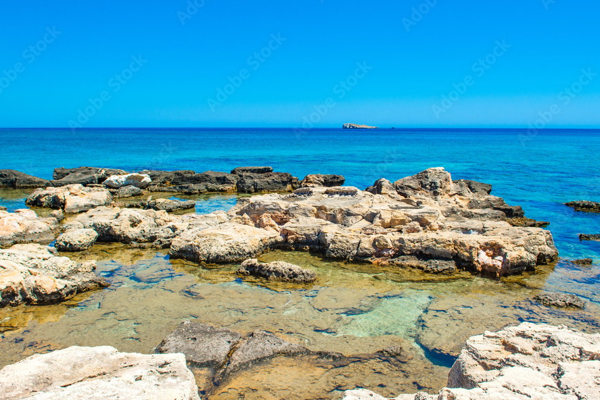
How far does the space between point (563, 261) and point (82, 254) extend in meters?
11.0

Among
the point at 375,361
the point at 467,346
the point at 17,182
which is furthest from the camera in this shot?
the point at 17,182

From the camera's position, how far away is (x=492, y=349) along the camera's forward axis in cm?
339

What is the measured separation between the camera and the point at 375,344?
17.1 feet

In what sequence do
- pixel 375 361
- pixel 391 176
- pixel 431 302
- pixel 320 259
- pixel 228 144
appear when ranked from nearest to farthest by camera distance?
1. pixel 375 361
2. pixel 431 302
3. pixel 320 259
4. pixel 391 176
5. pixel 228 144

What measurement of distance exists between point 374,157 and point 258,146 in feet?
82.3

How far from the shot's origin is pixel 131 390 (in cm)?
262

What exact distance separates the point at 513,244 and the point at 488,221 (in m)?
1.39

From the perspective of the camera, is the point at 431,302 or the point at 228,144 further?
the point at 228,144

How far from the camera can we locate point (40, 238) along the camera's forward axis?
34.5ft

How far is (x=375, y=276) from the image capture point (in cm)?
800

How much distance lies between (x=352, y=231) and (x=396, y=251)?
4.01ft

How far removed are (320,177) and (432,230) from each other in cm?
1396

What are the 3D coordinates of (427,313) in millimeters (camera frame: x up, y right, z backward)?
(-1726, 1929, -6221)

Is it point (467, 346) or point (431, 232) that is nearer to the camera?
point (467, 346)

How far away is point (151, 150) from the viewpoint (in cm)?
5550

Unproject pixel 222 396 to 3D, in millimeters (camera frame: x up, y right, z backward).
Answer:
(-2016, -789, -4112)

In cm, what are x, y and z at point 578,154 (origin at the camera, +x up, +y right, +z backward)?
(530, 3243, -4894)

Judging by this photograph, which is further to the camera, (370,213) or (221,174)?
(221,174)

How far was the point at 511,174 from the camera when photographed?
29586 millimetres

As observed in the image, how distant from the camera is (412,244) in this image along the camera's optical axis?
8794 millimetres

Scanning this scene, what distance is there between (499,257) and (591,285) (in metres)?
1.62

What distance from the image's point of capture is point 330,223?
10.2 m
